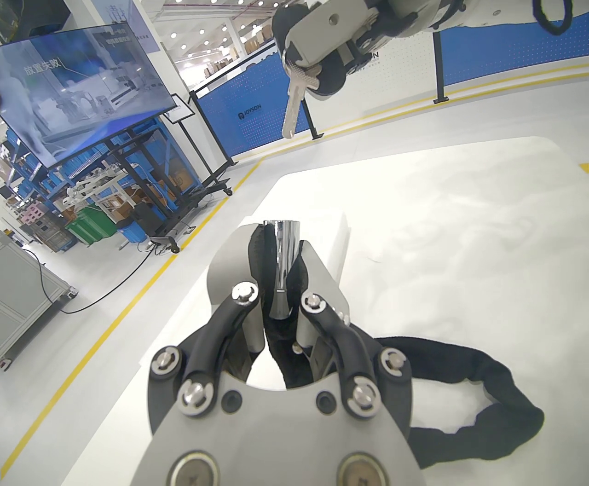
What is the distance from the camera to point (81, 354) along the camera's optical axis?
1.458 m

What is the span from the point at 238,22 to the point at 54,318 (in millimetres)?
5266

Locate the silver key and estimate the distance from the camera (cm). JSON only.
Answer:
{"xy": [293, 107], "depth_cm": 13.7}

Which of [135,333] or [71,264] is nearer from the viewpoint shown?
[135,333]

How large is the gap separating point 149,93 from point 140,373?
2583mm

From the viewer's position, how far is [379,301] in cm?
26.3

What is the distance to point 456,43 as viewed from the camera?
1828mm

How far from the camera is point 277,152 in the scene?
3.133 metres

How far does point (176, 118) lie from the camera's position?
2397 mm

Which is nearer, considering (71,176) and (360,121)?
(360,121)

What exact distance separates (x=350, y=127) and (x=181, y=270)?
2495 millimetres

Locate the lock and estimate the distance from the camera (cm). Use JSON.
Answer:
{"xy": [281, 258], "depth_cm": 11.6}

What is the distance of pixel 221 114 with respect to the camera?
3.088m

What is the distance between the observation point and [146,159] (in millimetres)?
2322

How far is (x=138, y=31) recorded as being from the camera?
2.342 metres

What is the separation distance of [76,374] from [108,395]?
464 millimetres

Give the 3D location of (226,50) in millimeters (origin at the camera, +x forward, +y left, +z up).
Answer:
(3385, 892, 3160)

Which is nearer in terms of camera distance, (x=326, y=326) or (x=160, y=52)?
(x=326, y=326)

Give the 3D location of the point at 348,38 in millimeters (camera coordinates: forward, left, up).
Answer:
(120, -39, 120)
